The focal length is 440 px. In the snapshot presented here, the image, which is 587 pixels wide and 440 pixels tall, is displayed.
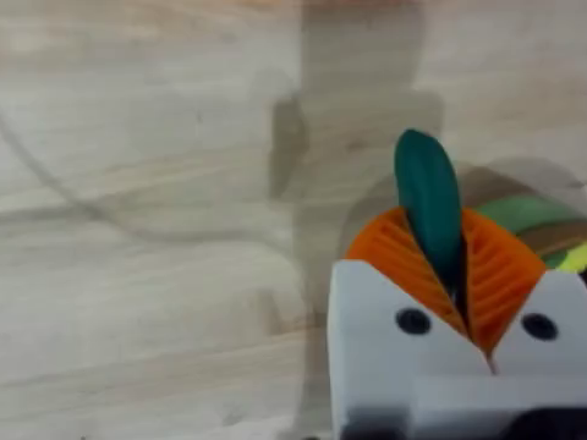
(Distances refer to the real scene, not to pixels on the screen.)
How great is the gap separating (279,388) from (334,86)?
0.250 meters

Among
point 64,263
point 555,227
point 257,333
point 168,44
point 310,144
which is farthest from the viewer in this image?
point 257,333

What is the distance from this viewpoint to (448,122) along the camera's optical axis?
28.8cm

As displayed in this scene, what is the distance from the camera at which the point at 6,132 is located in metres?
0.274

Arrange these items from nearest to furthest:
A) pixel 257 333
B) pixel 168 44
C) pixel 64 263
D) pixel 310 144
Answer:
pixel 168 44, pixel 310 144, pixel 64 263, pixel 257 333

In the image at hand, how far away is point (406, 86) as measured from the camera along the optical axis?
0.905 ft

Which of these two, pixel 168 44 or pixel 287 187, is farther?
pixel 287 187

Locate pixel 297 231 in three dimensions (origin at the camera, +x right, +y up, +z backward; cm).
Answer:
(0.3, -0.8, -31.5)

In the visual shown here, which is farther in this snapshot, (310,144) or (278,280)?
(278,280)

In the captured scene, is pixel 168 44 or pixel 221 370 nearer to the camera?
pixel 168 44

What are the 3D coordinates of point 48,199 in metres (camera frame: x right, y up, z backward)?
(-0.156, 0.013, -0.293)

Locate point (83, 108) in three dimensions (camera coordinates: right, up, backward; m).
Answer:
(-0.123, 0.066, -0.270)

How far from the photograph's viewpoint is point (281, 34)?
0.260m

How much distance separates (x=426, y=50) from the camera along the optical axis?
0.268m

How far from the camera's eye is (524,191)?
0.313m

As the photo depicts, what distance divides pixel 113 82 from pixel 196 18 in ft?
0.200

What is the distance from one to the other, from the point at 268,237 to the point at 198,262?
0.053 meters

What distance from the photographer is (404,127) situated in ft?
0.943

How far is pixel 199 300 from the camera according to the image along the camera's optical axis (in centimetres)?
33.4

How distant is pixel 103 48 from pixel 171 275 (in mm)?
153

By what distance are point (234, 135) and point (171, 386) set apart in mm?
217

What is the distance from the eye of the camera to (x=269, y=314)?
1.128 ft

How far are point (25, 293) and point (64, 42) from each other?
0.175 m
